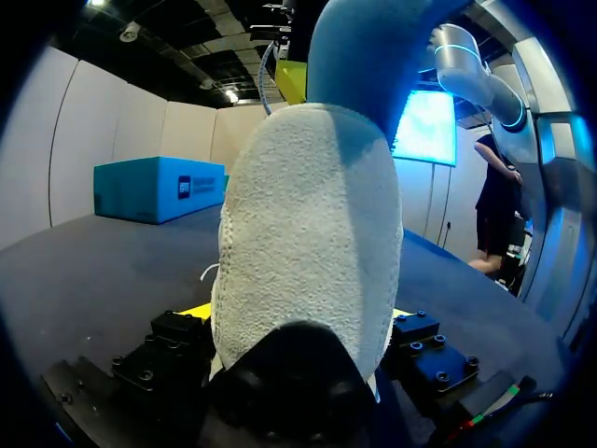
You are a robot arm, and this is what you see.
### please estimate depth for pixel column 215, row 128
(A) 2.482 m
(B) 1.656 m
A

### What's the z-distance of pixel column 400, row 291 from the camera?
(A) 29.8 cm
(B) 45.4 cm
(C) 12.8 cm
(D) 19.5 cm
D

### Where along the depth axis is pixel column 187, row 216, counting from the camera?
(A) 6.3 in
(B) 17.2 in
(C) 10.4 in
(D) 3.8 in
B

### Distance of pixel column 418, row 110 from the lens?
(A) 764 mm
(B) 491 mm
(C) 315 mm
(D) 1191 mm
D

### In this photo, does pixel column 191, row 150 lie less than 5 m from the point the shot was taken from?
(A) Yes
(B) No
A

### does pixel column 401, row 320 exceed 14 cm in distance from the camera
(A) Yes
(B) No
B

